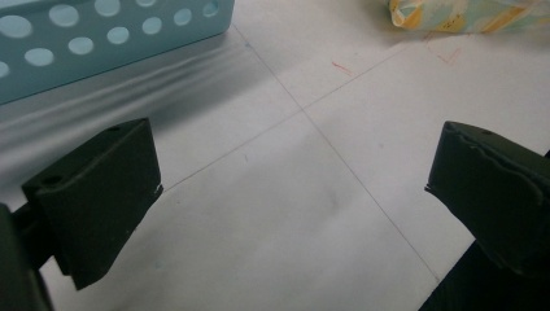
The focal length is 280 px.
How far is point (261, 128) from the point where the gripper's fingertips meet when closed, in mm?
39

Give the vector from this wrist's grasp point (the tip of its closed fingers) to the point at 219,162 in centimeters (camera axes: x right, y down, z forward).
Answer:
(-3.1, 0.8, 2.5)

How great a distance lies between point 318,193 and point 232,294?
0.192ft

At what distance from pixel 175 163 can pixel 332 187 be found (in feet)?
0.248

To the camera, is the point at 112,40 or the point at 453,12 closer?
the point at 112,40

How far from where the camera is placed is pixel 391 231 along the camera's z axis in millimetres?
138

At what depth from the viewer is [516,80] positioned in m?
0.203

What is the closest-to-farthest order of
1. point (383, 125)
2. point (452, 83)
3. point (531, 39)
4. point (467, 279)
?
point (467, 279) → point (383, 125) → point (452, 83) → point (531, 39)

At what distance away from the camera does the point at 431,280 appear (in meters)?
0.132

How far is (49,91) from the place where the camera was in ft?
0.415

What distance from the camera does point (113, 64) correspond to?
0.134 meters

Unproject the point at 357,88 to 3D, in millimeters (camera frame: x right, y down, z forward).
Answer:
(49, -40, 168)

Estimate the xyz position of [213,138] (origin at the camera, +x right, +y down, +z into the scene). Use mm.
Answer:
(-30, -9, 136)

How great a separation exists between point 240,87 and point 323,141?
0.173ft

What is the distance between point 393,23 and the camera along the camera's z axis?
0.198 m

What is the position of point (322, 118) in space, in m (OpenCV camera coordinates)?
(0.026, -0.020, 0.154)

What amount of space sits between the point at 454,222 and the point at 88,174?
0.536 ft

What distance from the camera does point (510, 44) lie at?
218 millimetres

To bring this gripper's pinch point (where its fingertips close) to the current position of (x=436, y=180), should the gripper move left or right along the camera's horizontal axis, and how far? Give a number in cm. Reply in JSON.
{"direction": "right", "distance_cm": 4.4}

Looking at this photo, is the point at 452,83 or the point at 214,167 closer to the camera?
the point at 214,167

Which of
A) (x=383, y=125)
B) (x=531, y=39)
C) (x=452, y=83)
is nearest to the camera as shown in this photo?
(x=383, y=125)

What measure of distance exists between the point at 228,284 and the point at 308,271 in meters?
0.034

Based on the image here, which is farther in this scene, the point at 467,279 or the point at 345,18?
the point at 345,18

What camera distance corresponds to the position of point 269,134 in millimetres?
143

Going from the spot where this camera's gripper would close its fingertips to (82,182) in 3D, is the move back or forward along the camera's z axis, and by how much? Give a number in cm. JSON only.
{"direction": "back", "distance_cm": 4.9}

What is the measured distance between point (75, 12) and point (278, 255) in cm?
12.3

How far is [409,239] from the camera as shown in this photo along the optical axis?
0.138 m
